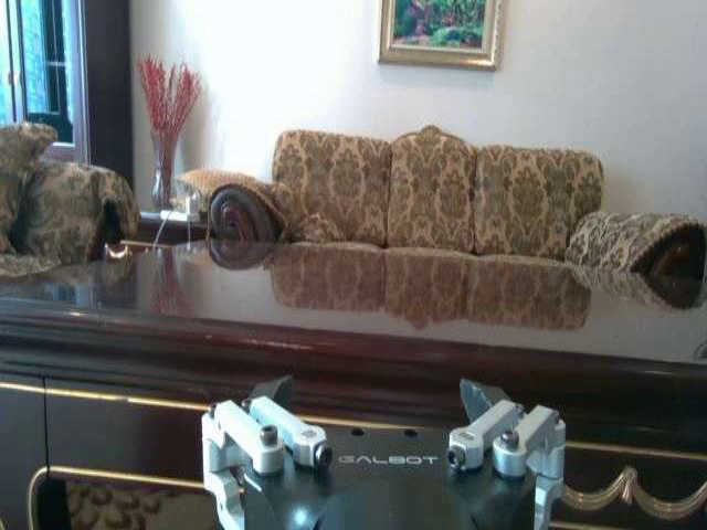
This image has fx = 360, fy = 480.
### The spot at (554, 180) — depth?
216.3 cm.

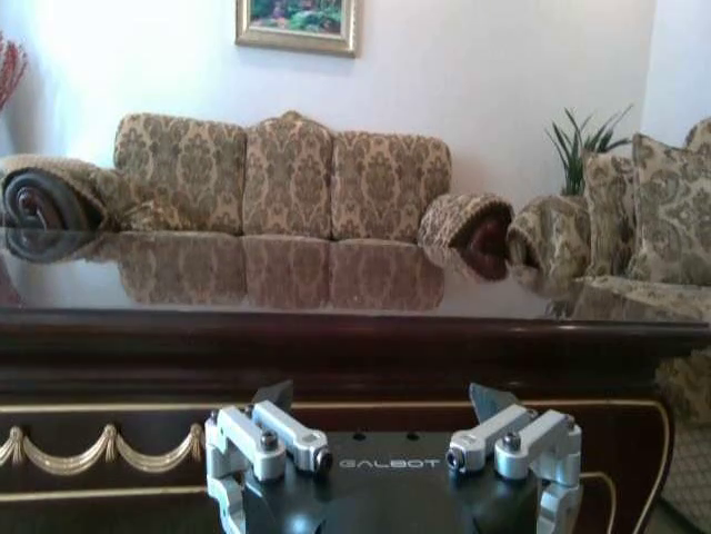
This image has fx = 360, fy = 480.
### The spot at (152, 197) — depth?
189.1 cm.

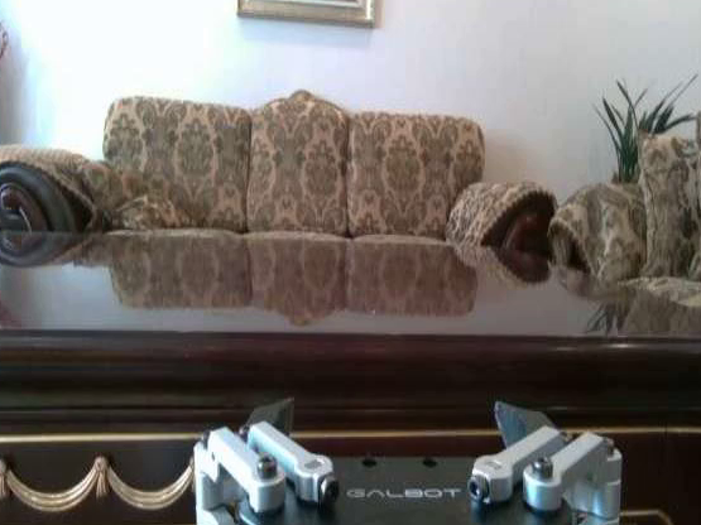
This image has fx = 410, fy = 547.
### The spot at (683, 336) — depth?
51.7 cm.

